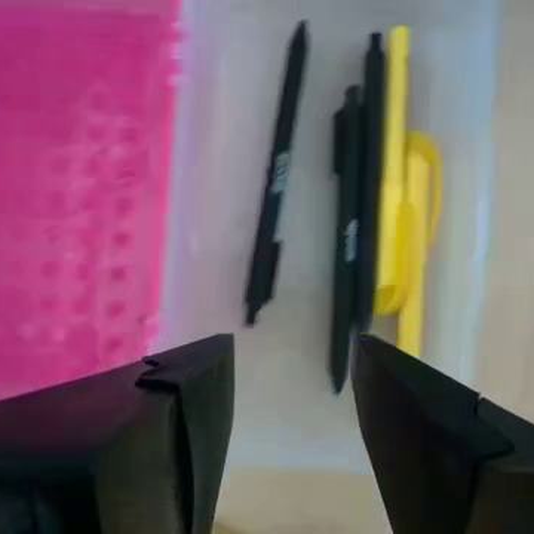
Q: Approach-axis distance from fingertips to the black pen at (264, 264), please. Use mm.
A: About 127mm.
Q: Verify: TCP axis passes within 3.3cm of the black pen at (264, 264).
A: yes
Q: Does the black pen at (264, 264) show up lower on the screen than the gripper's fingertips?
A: No.
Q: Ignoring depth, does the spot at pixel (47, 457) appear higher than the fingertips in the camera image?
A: No.
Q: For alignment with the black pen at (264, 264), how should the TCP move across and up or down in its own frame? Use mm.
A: Right 4mm and down 22mm.
